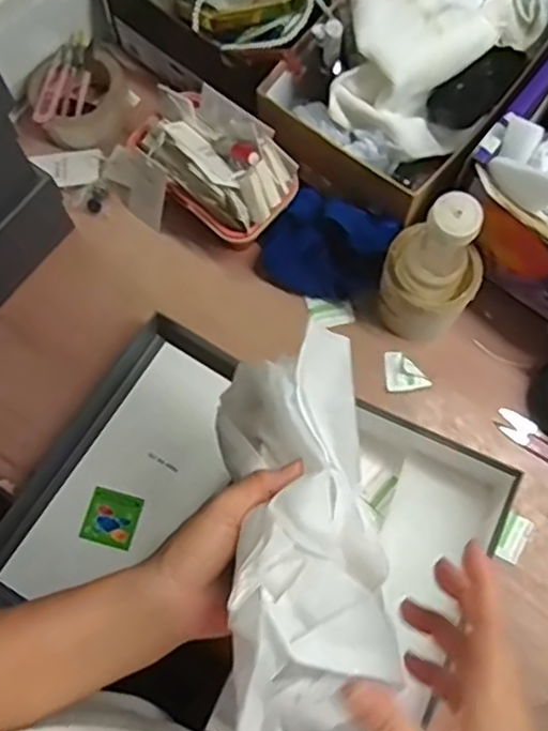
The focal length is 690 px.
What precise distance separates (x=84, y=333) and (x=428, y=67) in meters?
0.419

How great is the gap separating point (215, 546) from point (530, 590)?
1.203 ft

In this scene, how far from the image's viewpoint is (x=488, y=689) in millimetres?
306

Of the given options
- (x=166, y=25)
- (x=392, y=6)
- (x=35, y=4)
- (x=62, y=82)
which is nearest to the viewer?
(x=392, y=6)

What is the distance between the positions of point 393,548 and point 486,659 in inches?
10.80

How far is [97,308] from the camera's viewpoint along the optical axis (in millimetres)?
726

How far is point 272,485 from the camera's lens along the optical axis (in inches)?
16.45

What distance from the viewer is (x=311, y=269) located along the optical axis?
2.321 ft

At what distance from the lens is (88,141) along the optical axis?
0.760 metres

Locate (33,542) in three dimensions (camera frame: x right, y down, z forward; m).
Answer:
(-0.222, 0.165, 0.635)

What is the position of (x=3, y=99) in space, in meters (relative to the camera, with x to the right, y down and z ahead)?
(-0.205, -0.201, 0.542)

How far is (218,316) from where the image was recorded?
29.10 inches

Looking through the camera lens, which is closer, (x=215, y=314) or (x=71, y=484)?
(x=71, y=484)

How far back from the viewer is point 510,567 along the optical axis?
0.634m

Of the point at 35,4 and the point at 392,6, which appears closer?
the point at 392,6

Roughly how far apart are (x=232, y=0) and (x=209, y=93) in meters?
0.114

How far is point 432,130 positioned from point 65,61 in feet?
1.295

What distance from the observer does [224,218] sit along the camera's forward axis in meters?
0.673

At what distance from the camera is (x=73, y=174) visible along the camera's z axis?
0.751 meters

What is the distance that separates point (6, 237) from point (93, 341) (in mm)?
134

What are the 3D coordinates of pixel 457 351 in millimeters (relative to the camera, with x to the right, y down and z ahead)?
(188, -13, 700)

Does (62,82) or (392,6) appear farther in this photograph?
(62,82)

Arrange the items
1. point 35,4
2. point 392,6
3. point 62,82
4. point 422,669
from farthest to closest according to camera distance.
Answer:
point 62,82
point 35,4
point 392,6
point 422,669
